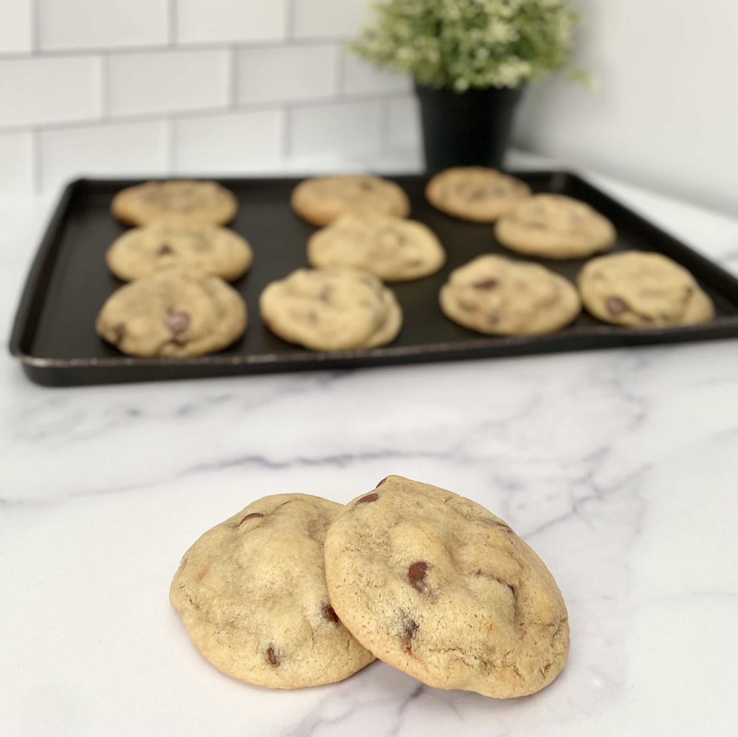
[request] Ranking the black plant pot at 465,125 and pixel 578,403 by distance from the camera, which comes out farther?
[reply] the black plant pot at 465,125
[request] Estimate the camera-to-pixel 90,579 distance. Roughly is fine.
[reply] approx. 807 mm
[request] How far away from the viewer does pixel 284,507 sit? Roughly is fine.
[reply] approx. 806 mm
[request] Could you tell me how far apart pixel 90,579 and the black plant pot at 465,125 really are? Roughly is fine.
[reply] approx. 661 mm
